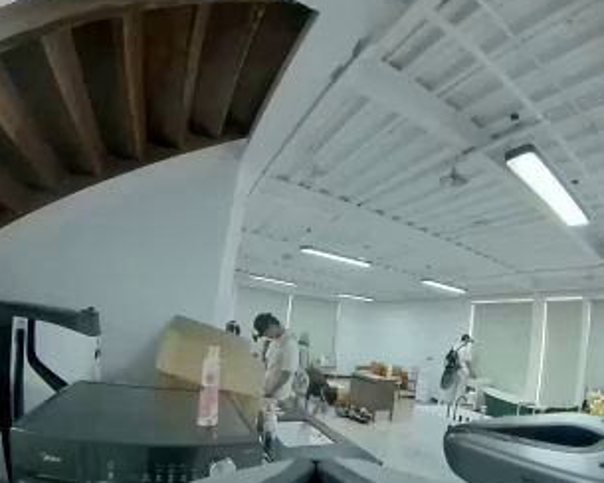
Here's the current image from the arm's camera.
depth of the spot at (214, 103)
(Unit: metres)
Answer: 1.79 m
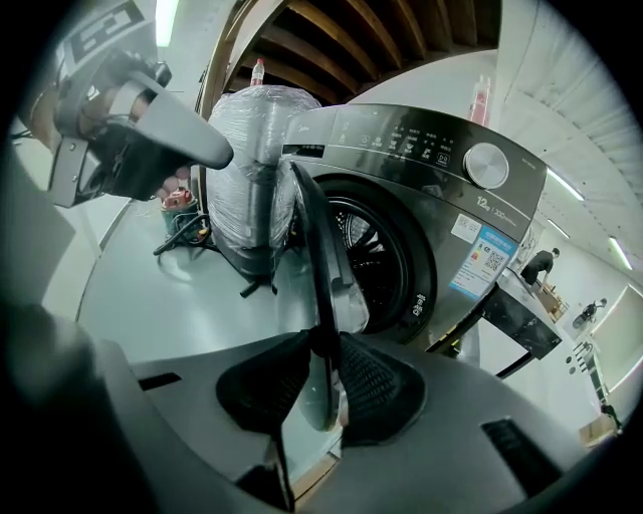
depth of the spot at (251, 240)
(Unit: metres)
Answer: 0.78 m
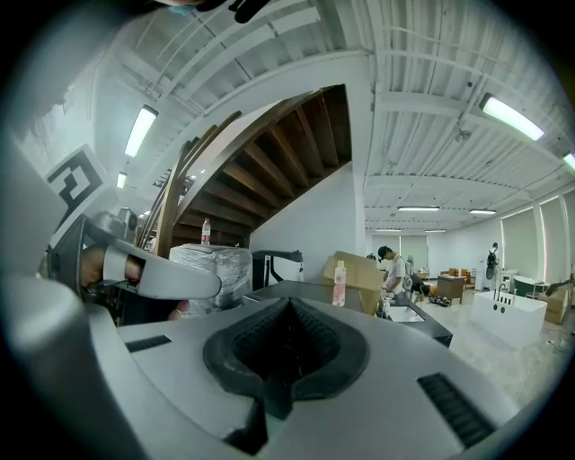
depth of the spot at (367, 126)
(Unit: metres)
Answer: 1.08 m
